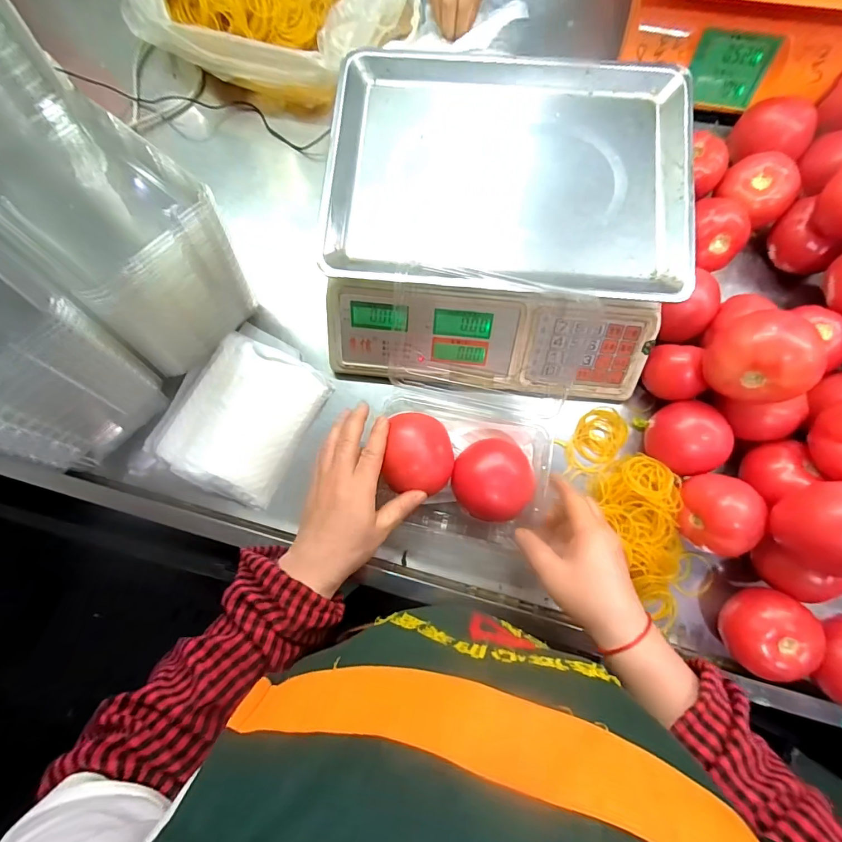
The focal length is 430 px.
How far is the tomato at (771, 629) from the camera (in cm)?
40.8
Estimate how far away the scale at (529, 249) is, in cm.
44.8
